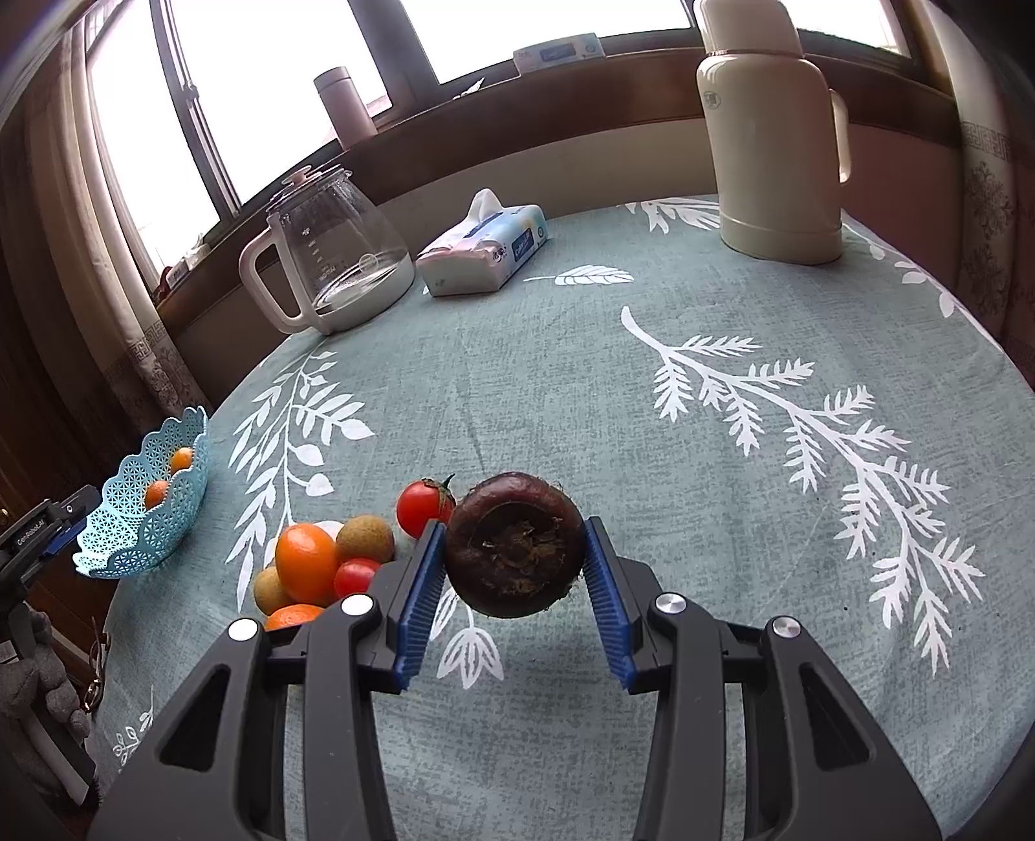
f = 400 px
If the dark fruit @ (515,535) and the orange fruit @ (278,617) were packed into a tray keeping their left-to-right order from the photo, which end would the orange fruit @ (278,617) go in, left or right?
Left
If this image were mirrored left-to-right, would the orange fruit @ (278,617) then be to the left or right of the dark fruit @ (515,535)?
Right
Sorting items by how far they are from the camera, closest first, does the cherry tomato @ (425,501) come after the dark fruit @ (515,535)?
Yes
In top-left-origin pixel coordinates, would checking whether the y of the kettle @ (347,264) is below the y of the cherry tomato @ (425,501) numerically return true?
Yes
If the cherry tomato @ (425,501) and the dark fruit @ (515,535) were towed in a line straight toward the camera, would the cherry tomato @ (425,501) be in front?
No
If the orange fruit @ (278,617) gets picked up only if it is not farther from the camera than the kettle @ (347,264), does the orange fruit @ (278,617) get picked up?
Yes
